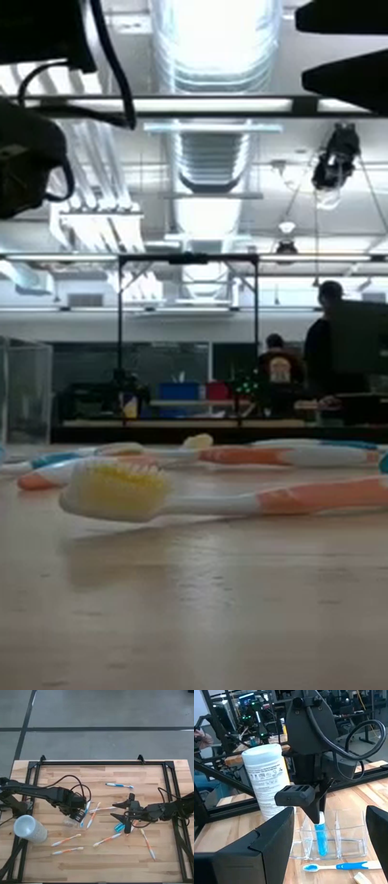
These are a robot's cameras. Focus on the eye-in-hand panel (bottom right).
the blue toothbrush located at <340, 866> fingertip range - 10.6in
